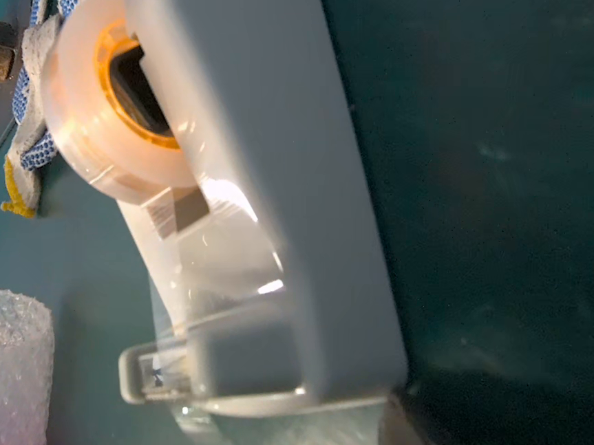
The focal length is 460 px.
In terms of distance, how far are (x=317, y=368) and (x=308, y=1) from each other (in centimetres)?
8.1

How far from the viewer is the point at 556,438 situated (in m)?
0.093

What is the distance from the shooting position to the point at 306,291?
0.093 meters

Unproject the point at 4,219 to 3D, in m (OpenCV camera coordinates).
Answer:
(-0.273, 0.000, 0.386)

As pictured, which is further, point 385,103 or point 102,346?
point 102,346

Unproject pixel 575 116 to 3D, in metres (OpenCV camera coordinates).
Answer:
(0.045, -0.017, 0.092)

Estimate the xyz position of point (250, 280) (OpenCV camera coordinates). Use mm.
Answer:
(-10, 11, 96)

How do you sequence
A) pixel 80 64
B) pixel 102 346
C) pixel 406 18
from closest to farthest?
pixel 80 64 < pixel 406 18 < pixel 102 346

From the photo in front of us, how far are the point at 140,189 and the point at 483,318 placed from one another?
7.1cm

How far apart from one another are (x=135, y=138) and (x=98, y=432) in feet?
0.568

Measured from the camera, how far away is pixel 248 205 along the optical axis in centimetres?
9.2

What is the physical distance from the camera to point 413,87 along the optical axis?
11.1cm

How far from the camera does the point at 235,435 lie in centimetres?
14.6

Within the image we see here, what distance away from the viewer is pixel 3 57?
1.190 ft

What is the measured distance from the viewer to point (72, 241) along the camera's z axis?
0.828 ft

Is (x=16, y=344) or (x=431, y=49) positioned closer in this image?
(x=431, y=49)

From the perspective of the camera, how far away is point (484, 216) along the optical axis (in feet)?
0.331

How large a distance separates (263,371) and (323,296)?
17 mm

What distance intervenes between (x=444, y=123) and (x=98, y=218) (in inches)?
7.13

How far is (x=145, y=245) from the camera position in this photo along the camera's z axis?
11.6cm

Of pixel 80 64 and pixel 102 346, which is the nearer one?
pixel 80 64

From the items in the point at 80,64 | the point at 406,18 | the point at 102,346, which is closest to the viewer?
the point at 80,64

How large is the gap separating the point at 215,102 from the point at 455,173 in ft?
0.166
